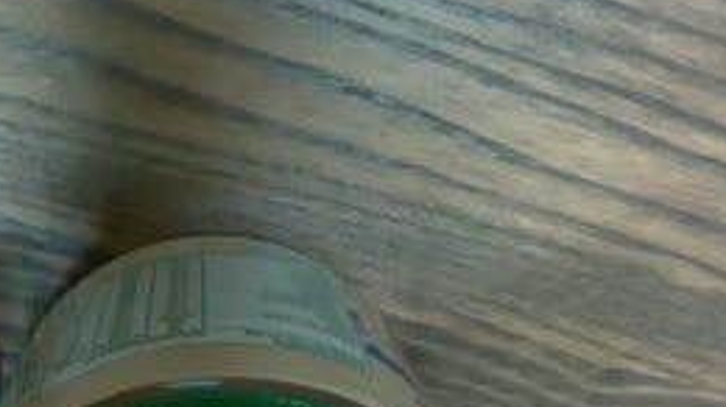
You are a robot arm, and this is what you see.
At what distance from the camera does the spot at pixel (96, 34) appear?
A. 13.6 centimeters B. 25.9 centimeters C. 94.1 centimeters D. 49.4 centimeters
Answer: A
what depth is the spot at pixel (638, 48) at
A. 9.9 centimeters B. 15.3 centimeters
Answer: B
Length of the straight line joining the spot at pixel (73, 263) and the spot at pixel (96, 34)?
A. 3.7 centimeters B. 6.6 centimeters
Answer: A
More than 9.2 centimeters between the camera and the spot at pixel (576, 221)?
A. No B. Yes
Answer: B
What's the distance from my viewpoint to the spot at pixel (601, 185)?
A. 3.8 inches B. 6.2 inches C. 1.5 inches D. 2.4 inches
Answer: B
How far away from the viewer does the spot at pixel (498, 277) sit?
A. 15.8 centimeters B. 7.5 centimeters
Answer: A
